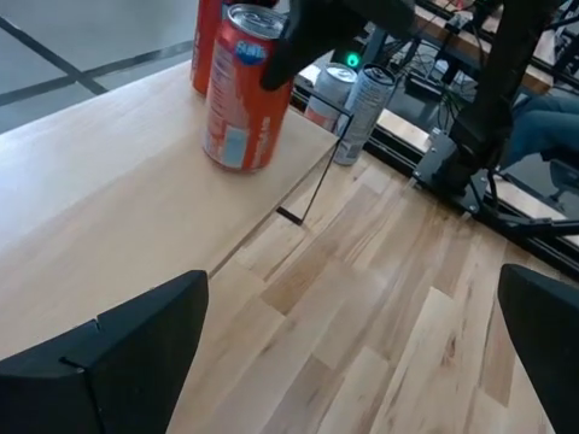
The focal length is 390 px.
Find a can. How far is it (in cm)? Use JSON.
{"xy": [245, 109], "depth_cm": 29.8}
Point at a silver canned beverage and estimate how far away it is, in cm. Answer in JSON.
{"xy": [337, 77], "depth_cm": 59.8}
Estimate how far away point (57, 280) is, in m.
0.235
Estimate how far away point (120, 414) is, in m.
0.068
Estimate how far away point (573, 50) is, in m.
1.477
